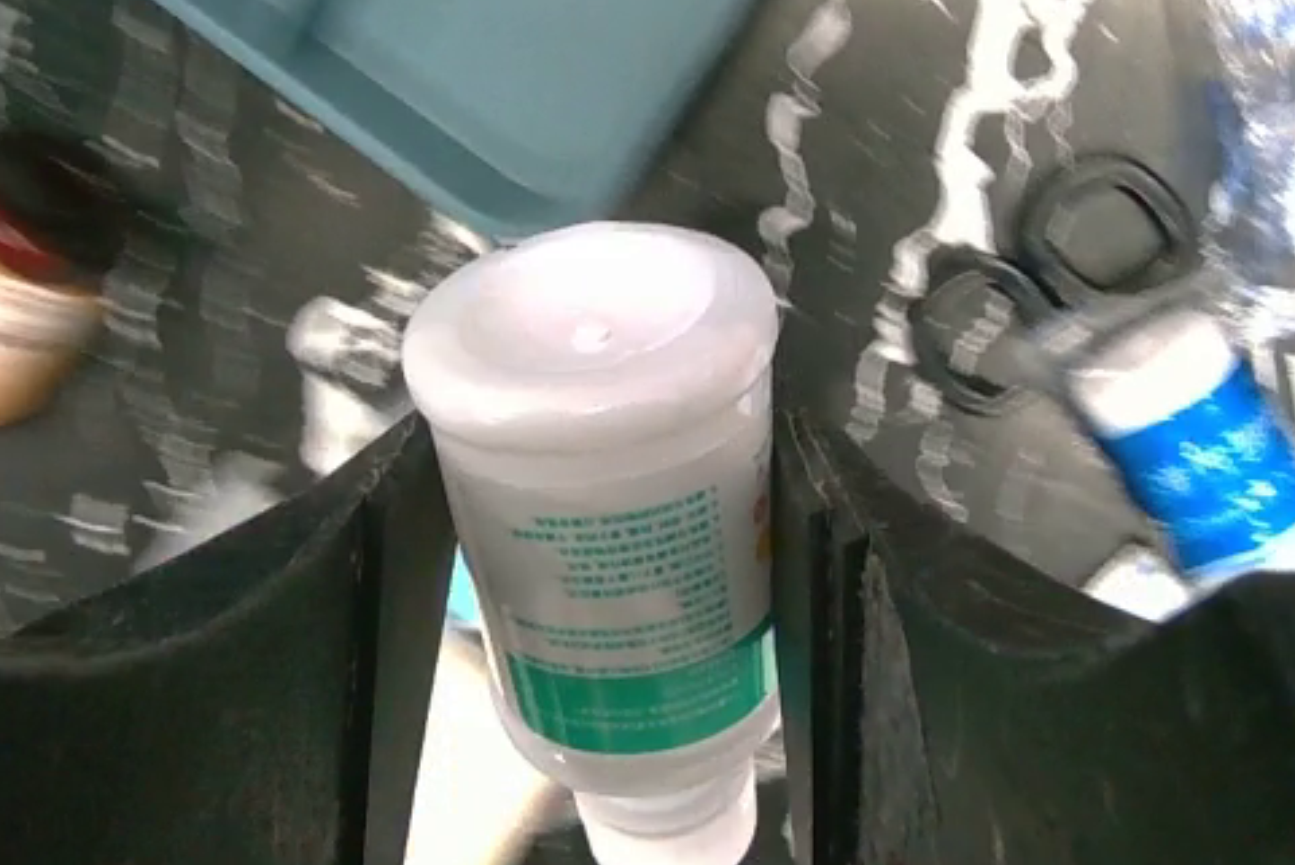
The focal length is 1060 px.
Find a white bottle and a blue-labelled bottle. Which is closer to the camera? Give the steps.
White bottle: at (604, 513), depth ≈ 11.8 cm
Blue-labelled bottle: at (1183, 445), depth ≈ 19.0 cm
Comparison: 11.8 < 19.0
Closer: white bottle
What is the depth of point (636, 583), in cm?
12.2
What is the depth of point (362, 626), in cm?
9.0
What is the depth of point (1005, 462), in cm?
23.4
